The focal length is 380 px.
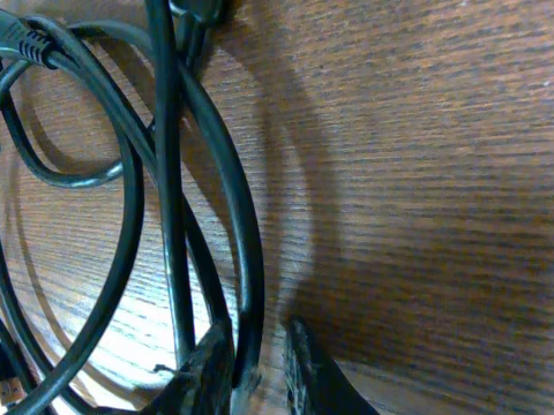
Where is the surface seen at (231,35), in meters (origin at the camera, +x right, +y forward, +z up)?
(-0.012, 0.099, 0.046)

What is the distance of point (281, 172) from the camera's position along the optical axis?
0.096m

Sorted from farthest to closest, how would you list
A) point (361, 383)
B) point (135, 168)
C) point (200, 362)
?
point (135, 168) > point (361, 383) > point (200, 362)

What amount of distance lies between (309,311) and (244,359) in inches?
0.83

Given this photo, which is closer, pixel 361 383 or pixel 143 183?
pixel 361 383

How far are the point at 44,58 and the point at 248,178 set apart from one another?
85mm

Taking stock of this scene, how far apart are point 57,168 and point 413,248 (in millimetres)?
147

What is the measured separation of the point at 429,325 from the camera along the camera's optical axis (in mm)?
81

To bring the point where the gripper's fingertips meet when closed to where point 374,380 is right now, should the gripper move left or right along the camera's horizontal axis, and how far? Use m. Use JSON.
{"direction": "right", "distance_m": 0.027}

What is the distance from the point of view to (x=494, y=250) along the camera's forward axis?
0.072 m

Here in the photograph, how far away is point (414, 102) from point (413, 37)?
0.041 feet

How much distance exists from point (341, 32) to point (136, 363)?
0.440ft

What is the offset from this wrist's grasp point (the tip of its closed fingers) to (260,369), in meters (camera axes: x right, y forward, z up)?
(-0.001, 0.013, -0.013)

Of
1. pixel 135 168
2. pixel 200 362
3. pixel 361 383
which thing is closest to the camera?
pixel 200 362

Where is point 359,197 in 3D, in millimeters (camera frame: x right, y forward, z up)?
(19, 85, 2)

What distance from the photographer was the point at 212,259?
0.112 meters

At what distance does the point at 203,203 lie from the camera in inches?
4.40

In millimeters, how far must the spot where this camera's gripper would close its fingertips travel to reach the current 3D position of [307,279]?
20

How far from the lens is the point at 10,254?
196 mm

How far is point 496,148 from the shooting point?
7.0 centimetres

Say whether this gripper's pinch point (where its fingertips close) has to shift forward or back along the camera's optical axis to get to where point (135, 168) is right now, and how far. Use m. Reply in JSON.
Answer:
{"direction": "forward", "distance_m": 0.019}

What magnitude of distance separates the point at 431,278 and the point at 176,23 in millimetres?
94

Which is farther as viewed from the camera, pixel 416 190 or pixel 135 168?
pixel 135 168

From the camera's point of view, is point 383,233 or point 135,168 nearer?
point 383,233

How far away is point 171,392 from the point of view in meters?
0.058

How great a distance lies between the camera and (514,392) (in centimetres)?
7.4

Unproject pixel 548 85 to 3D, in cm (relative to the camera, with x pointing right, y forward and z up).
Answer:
(4.6, 6.5, 2.1)
